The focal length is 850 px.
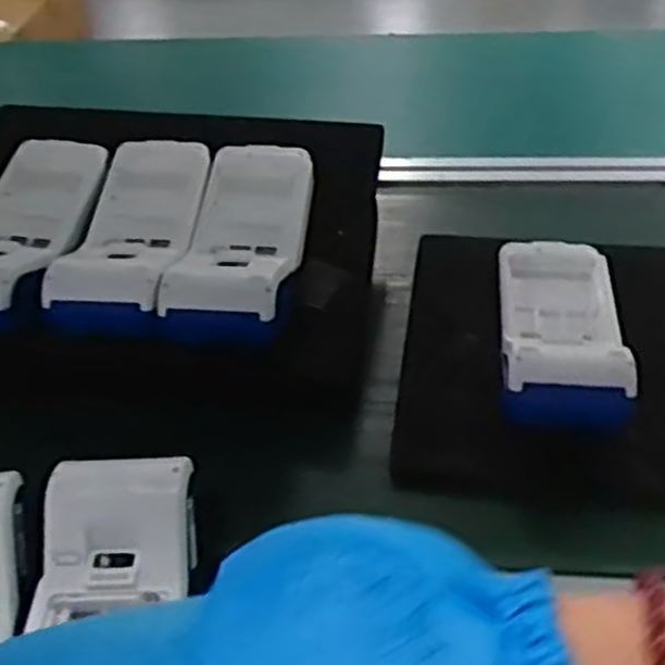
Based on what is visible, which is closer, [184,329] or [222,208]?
[184,329]

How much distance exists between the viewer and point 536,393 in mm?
531

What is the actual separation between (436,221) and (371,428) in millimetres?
269

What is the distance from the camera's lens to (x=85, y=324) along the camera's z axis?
22.55 inches

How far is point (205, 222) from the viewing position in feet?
2.063

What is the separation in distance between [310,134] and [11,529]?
0.392 m

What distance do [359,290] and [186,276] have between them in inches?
6.00

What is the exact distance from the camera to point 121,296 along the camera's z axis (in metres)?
0.566

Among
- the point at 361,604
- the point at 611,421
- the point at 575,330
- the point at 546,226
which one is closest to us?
the point at 361,604

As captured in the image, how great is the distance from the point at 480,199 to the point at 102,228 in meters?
0.356

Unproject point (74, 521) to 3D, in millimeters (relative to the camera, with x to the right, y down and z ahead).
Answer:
(-140, 101, 468)

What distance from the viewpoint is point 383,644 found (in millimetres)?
203

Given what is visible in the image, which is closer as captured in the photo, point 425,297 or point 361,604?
point 361,604

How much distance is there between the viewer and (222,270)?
1.879ft

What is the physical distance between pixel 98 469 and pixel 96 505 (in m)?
0.022

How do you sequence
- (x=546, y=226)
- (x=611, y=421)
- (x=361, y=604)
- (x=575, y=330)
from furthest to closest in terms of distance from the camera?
(x=546, y=226) > (x=575, y=330) > (x=611, y=421) > (x=361, y=604)

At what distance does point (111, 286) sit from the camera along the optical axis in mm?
569

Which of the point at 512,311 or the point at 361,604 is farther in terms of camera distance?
the point at 512,311

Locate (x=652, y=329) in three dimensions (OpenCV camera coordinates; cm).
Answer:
(23.1, -0.2, 61.5)

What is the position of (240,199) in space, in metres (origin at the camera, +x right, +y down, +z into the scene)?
(-0.069, -0.100, 0.634)

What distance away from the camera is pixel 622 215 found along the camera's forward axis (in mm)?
807

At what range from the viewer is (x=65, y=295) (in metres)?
0.570

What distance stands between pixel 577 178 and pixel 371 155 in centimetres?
24.2
